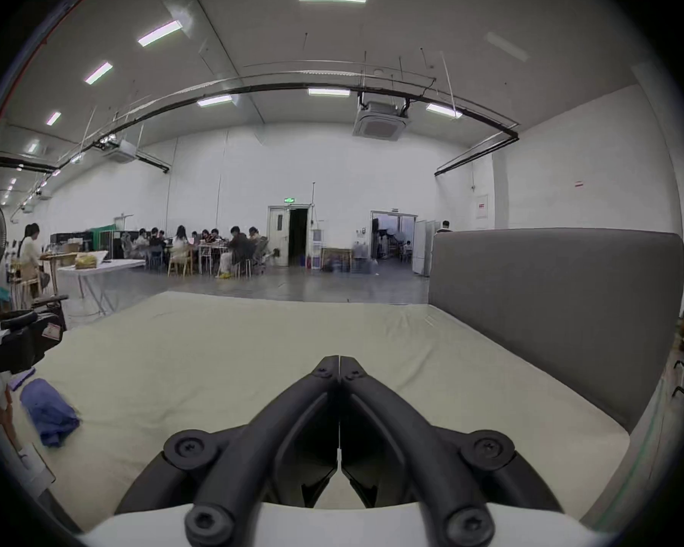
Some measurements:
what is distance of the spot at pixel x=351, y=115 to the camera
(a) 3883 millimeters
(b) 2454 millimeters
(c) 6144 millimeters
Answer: c
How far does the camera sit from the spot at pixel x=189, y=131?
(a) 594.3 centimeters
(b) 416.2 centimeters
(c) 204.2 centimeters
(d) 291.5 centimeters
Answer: a
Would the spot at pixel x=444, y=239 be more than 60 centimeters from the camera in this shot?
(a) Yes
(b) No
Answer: a
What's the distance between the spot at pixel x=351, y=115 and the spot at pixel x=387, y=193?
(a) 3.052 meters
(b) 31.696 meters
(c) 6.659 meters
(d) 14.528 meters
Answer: a
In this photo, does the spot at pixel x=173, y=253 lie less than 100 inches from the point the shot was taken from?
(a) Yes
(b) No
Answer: b
